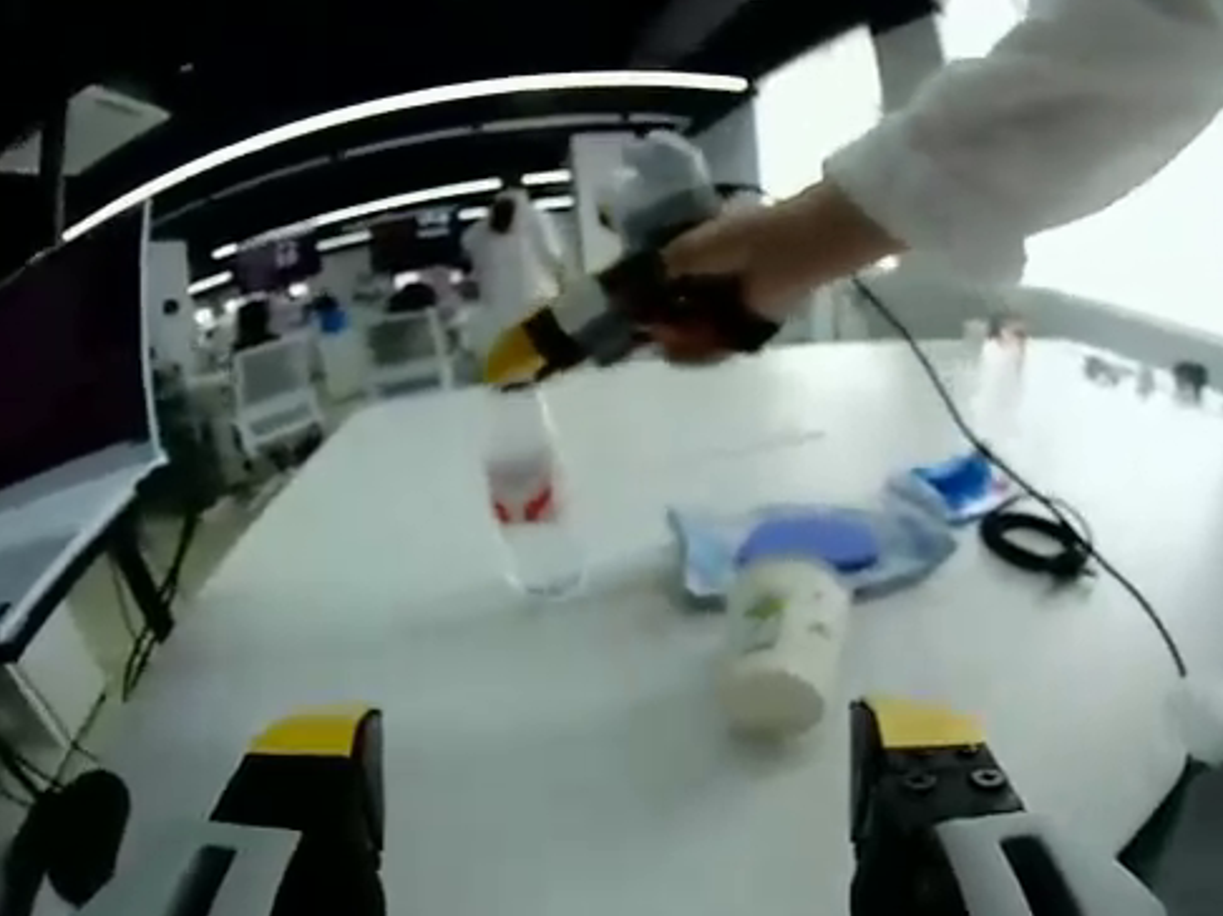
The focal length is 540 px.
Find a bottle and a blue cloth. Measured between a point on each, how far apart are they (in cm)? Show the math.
Bottle: pixel (524, 466), depth ≈ 33.6 cm
Blue cloth: pixel (882, 549), depth ≈ 37.8 cm
Difference across the image ≈ 27.6 cm
Depth difference = 37.8 - 33.6 = 4.2 cm
Total distance = √(difference across the image² + depth difference²) = √(27.6² + 4.2²) = 27.9 cm
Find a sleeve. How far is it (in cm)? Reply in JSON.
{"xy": [987, 142], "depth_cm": 17.3}
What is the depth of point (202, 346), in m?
4.244
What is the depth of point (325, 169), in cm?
429.6
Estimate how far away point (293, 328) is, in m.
3.142
